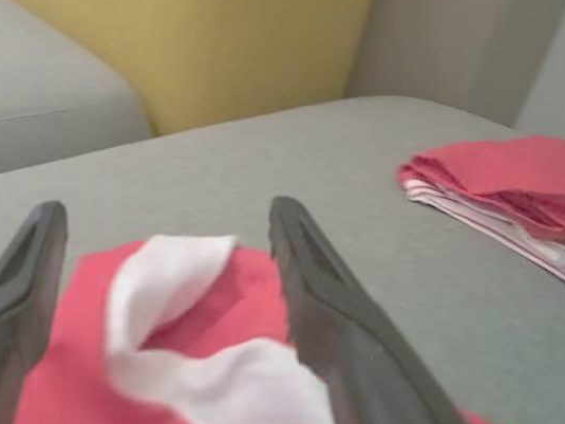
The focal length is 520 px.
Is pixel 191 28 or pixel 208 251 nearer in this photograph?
pixel 208 251

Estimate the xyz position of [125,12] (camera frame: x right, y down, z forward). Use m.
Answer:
(-0.211, -0.275, 0.666)

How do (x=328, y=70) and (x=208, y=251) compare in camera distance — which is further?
(x=328, y=70)

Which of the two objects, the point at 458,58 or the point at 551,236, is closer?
the point at 551,236

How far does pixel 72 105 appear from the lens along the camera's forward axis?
0.547m

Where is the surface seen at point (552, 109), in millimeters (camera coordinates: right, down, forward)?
(430, -169, 930)

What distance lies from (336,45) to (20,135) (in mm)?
452

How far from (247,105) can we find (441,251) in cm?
38.2

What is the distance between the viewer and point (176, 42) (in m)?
0.621

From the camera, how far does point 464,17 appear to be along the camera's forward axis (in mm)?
724

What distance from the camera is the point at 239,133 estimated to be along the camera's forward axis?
47.8 cm

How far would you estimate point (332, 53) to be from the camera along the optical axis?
74.6 cm

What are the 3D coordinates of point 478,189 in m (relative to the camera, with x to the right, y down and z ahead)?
(0.135, -0.017, 0.401)

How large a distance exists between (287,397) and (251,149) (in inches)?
12.94

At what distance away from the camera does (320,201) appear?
381 mm

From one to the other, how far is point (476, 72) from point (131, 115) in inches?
18.14

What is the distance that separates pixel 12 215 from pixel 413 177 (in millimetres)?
297

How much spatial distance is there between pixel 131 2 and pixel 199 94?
164mm

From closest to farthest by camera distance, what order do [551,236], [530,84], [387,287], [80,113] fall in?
1. [387,287]
2. [551,236]
3. [80,113]
4. [530,84]

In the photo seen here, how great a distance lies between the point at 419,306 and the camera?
0.311 meters

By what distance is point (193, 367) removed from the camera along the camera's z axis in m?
0.135

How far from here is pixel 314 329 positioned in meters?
0.086

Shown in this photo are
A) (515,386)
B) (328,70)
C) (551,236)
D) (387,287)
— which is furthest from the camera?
(328,70)
